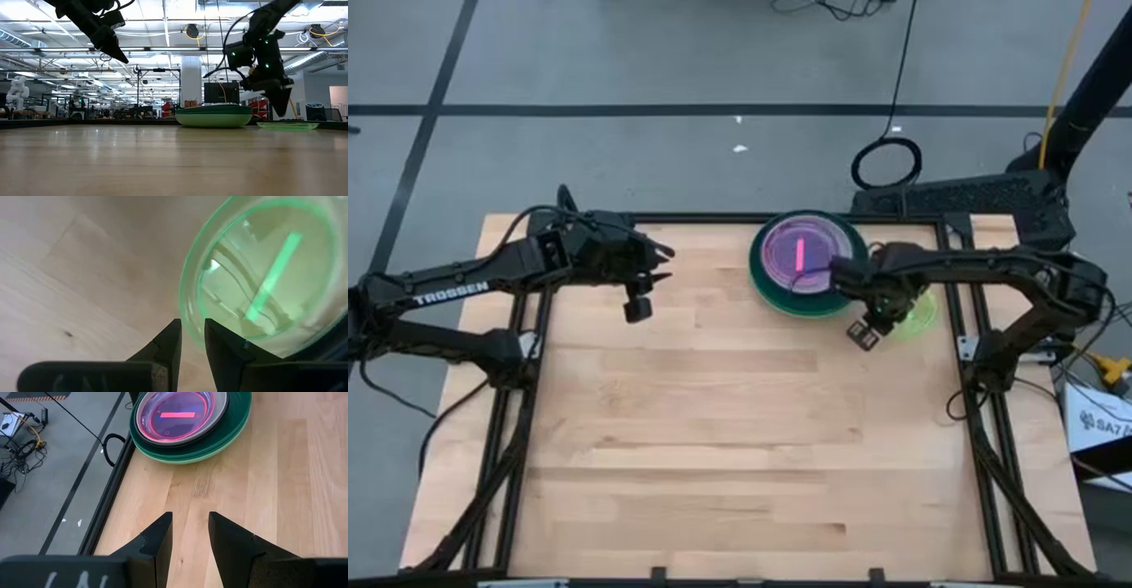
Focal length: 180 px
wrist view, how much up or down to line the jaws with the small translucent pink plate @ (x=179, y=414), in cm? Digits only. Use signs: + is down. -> -8.3
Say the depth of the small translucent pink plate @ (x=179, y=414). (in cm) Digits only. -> 36.7
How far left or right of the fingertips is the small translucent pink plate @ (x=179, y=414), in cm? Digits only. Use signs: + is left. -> 0.2
